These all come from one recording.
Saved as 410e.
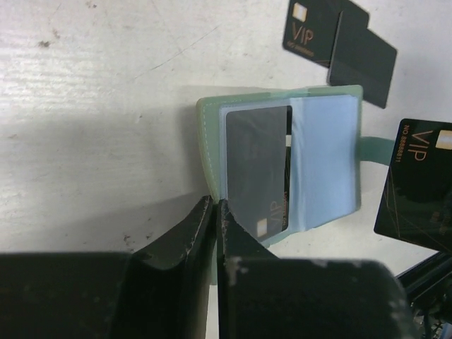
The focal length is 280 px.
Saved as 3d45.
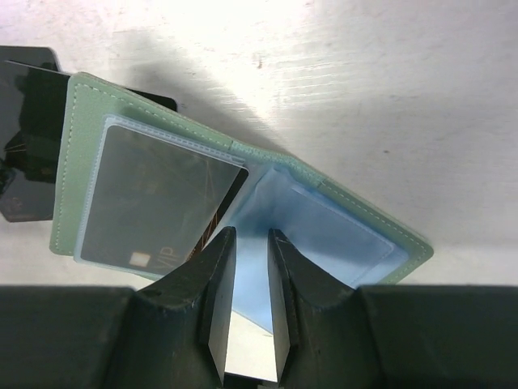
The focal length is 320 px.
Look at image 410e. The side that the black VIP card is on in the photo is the right.
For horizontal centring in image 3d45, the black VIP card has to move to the right.
